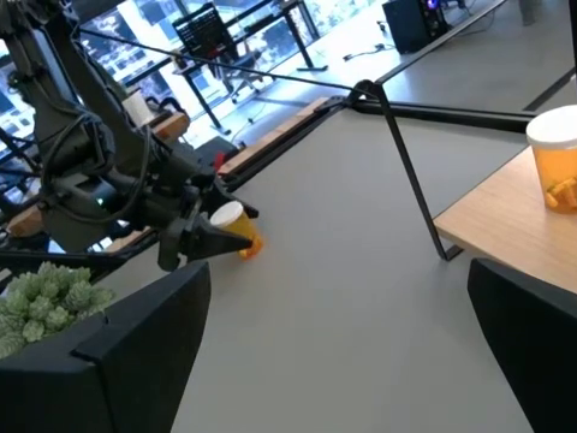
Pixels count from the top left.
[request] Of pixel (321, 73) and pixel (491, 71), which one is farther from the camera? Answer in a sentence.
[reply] Pixel (321, 73) is deeper.
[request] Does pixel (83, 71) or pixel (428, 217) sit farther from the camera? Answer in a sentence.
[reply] Pixel (83, 71) is deeper.
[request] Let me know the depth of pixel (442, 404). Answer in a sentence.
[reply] Pixel (442, 404) sits about 269 millimetres away.
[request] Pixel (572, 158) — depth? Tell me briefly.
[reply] 245 millimetres, roughly.
